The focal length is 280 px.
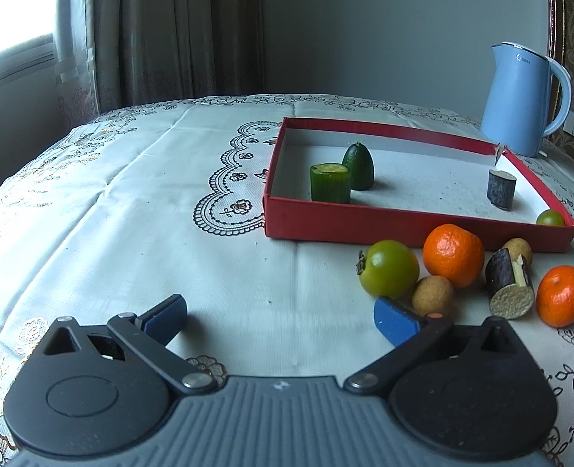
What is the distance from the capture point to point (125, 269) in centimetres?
17.1

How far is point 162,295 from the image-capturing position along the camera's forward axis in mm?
157

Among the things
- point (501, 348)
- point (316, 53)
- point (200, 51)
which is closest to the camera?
point (501, 348)

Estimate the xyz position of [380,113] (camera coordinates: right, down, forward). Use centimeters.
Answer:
(17.7, -22.6, 48.5)

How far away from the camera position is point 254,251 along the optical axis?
190 millimetres

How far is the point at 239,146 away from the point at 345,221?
20.7 cm

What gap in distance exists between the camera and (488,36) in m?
0.684

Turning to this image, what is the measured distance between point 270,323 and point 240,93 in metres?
1.205

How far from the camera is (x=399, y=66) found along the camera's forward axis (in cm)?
95.1

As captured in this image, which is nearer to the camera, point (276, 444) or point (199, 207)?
point (276, 444)

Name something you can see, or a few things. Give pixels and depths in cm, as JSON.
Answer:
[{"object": "tablecloth", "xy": [137, 217], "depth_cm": 21.7}]

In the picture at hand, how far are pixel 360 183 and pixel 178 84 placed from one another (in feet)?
2.599

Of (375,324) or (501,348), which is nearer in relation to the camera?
(501,348)

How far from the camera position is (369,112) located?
19.13 inches

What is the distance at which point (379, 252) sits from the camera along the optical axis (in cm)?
14.9

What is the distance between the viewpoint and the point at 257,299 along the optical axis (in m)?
0.158

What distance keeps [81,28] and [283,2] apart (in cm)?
87.7

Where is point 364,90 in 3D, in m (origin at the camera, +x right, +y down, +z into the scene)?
(0.330, -0.606, 1.071)
